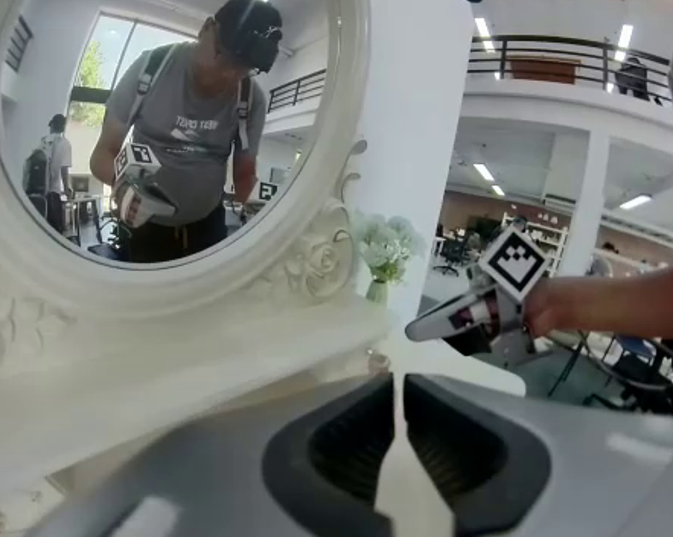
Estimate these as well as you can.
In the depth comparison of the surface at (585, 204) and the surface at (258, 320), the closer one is the surface at (258, 320).
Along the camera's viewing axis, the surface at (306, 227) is 38.6 cm out.
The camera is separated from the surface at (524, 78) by 171.5 cm.
